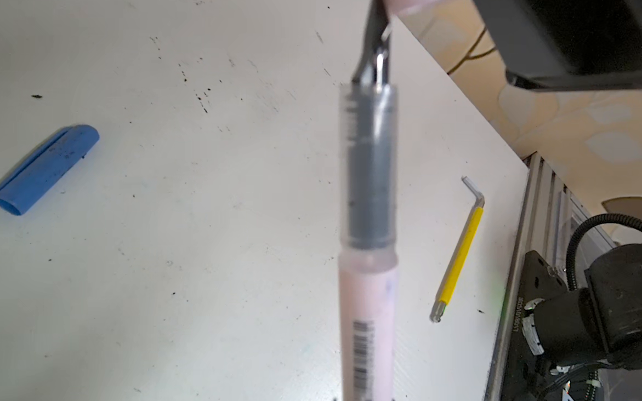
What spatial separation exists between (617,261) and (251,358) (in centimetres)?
29.9

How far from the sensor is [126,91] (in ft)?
0.869

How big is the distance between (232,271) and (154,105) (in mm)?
120

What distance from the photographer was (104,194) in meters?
0.229

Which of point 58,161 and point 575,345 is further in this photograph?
point 575,345

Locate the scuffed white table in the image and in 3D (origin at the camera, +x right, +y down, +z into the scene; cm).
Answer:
[128,321], at (-9.9, 6.1, 20.5)

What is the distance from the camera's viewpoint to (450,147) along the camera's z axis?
0.434 m

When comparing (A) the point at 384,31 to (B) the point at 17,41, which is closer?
(A) the point at 384,31

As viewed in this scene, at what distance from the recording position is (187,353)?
0.688ft

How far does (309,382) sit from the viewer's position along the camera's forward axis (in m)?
0.232

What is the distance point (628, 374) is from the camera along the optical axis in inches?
16.14

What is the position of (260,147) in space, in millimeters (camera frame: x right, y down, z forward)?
(-45, -38, 297)

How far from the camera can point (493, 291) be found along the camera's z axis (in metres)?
0.358

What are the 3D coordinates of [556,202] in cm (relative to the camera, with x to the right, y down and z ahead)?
(35.8, 0.4, 51.5)

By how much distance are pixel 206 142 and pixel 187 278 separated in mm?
94

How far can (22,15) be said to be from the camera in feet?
0.839

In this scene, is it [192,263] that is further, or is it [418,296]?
[418,296]

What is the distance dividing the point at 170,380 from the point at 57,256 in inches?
3.25
